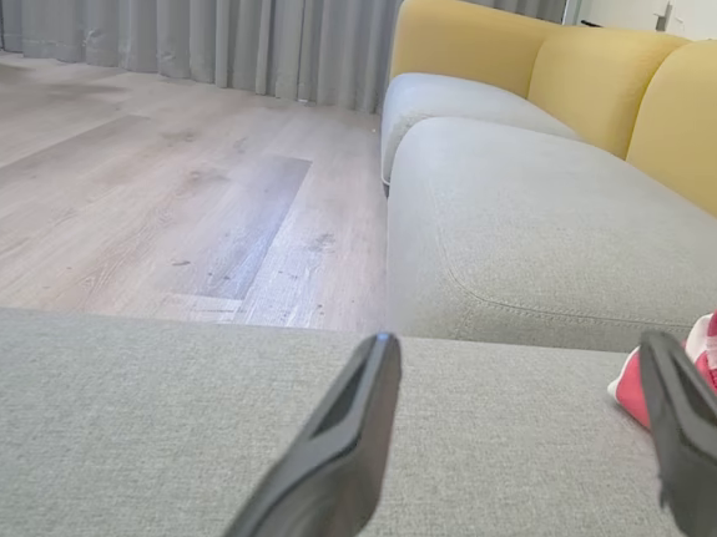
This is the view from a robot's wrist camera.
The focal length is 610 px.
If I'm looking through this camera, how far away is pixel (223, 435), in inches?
It's about 11.4in away.
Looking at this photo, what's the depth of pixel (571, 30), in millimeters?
2272mm or so.
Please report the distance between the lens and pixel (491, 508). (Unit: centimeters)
24.5cm, roughly.
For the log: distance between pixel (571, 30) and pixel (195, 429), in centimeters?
Just about 238.2cm.
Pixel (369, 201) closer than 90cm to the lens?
No.
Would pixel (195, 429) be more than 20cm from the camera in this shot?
Yes.
